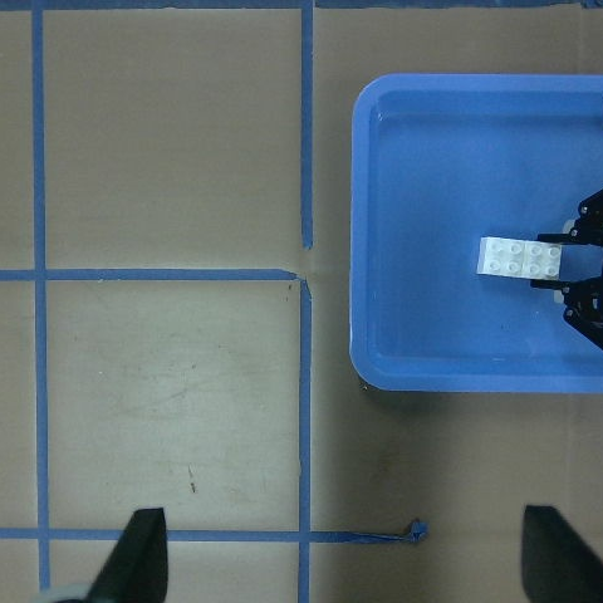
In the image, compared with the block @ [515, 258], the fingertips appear lower.
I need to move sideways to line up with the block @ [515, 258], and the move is 171 mm to the right.
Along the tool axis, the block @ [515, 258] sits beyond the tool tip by 348 mm.
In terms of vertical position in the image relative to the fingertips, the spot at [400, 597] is further down.
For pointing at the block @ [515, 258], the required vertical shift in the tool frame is up.
